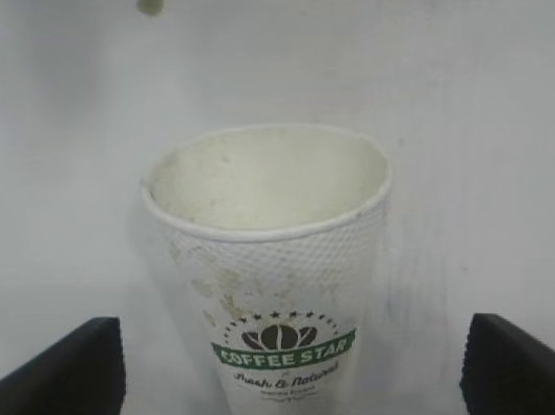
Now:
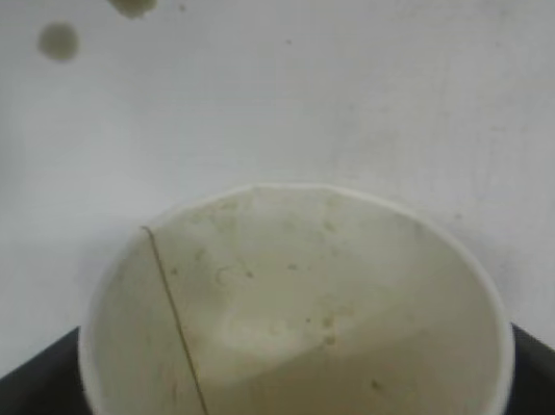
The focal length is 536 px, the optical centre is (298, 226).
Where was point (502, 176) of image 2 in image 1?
[434, 123]
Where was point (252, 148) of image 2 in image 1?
[267, 89]
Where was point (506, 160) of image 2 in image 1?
[437, 112]
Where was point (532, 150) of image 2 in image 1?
[454, 105]
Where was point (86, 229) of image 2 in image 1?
[142, 142]
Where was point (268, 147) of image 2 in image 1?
[278, 89]
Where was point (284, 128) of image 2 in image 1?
[290, 76]
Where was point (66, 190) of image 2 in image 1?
[132, 111]
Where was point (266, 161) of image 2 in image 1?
[275, 99]
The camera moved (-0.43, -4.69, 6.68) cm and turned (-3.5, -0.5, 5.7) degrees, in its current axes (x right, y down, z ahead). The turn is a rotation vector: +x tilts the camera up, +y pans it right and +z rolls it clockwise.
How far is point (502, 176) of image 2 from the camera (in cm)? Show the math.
Match in image 1: (434, 123)
Lens distortion: small
Without the rotation = (434, 123) rotated by (3.5, 0.5, -5.7) degrees = (428, 75)
Shift in y = 75 − 176 = -101 px
Pixels from centre = 75 − 226 = -151 px
Depth = (focal length × move down − pixels from centre × move ahead) ÷ shift = (536 × (-4.69) − (-151) × 6.68) ÷ (-101) = (-2513.84 − (-1008.68)) ÷ (-101) = -1505.16 ÷ (-101) = 14.9 cm
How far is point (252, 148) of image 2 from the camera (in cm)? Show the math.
Match in image 1: (267, 89)
Lens distortion: small
Without the rotation = (267, 89) rotated by (3.5, 0.5, -5.7) degrees = (256, 57)
Shift in y = 57 − 148 = -91 px
Pixels from centre = 57 − 226 = -169 px
Depth = (focal length × move down − pixels from centre × move ahead) ÷ shift = (536 × (-4.69) − (-169) × 6.68) ÷ (-91) = (-2513.84 − (-1128.92)) ÷ (-91) = -1384.92 ÷ (-91) = 15.2 cm
